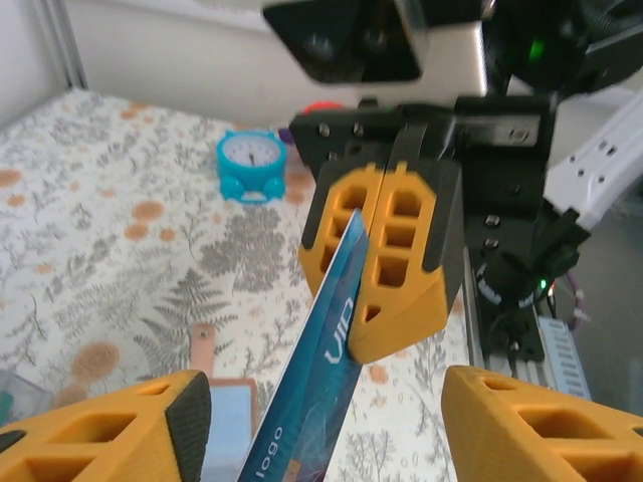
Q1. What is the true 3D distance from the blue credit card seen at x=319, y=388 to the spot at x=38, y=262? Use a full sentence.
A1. distance from the blue credit card seen at x=319, y=388 to the spot at x=38, y=262 is roughly 46.0 centimeters

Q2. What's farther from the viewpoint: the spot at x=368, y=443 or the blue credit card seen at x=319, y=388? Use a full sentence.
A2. Comparing the blue credit card seen at x=319, y=388 and the spot at x=368, y=443, the more distant object is the spot at x=368, y=443.

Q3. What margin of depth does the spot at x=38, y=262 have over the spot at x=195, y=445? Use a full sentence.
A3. Measured from the camera, the spot at x=38, y=262 sits behind the spot at x=195, y=445 by 35.8 centimeters.

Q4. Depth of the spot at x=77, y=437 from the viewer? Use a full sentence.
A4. The spot at x=77, y=437 appears at a camera distance of 6.9 centimeters.

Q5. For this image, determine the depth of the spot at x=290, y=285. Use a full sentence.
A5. The estimated depth of the spot at x=290, y=285 from the camera is 47.2 centimeters.

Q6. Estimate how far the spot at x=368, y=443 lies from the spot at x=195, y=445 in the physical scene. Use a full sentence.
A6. The straight-line distance between the spot at x=195, y=445 and the spot at x=368, y=443 is 31.3 centimeters.

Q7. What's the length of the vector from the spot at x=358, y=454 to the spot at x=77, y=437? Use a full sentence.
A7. The distance separating the spot at x=358, y=454 and the spot at x=77, y=437 is roughly 33.0 centimeters.

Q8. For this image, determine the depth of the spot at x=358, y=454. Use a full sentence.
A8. The range from the camera to the spot at x=358, y=454 is 34.9 centimeters.

